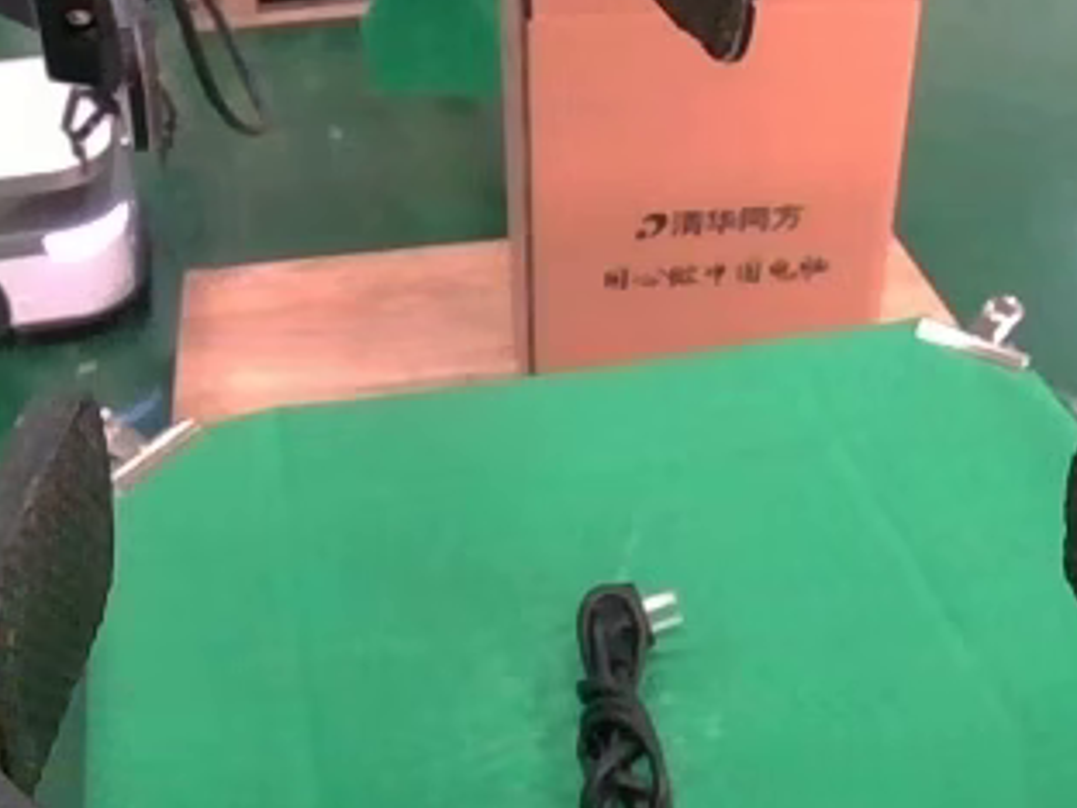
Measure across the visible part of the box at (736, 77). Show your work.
Physical span ≈ 39.9 cm
Edge pixels: (524, 74), (910, 81)
Apparent span = √((910 − 524)² + (81 − 74)²) = 386 px
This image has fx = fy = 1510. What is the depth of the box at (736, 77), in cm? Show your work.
Distance from the camera = focal length × physical span / apparent span = 1510 × 39.9 / 386 = 156.1 cm
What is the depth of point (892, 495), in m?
0.87
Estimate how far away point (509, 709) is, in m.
0.75
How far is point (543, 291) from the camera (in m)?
1.69
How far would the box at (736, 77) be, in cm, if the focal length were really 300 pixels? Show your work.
Distance from the camera = focal length × physical span / apparent span = 300 × 39.9 / 386 = 31.0 cm
